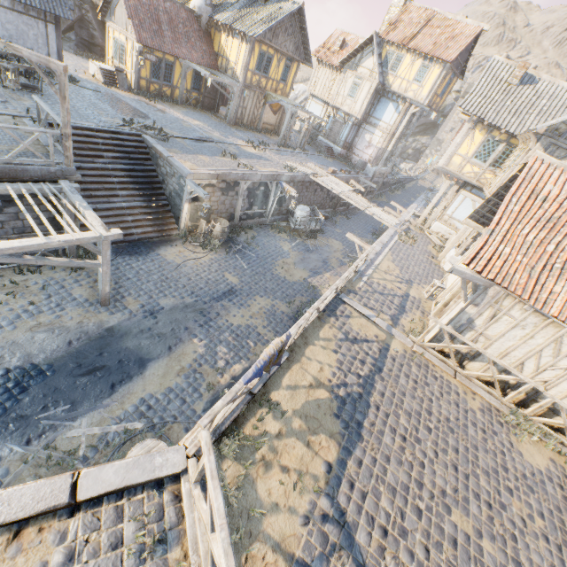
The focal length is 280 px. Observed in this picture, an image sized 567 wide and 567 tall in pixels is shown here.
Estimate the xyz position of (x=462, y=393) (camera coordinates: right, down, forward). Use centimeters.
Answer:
(527, 324, 832)

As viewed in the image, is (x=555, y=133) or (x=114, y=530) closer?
(x=114, y=530)

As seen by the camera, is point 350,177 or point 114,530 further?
point 350,177

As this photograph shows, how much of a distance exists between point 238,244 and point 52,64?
32.7 feet

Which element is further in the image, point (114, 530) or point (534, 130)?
point (534, 130)

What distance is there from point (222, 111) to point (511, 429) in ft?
97.3

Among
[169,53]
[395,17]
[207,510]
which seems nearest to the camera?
[207,510]

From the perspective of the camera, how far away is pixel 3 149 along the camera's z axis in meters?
9.11

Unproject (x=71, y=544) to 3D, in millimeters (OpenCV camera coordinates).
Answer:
(-2583, 3176, 3451)

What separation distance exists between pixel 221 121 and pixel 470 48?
2121cm

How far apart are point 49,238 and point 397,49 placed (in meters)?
29.4

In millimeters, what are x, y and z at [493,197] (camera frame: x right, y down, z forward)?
(7864, -3242, 10641)

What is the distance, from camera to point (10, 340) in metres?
8.01

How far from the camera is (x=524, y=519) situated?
19.6ft

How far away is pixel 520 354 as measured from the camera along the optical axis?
8.11m

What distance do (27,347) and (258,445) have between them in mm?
7524

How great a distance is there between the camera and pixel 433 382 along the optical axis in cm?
823

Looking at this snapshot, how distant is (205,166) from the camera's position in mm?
14359

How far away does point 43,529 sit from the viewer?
11.4 ft

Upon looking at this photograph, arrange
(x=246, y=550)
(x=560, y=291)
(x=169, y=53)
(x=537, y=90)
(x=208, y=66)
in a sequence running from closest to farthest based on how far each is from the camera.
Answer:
(x=246, y=550) < (x=560, y=291) < (x=537, y=90) < (x=169, y=53) < (x=208, y=66)

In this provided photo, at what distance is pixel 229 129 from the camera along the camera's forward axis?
2192cm

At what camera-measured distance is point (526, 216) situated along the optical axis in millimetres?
8055

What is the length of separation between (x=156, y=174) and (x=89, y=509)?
14.4 meters
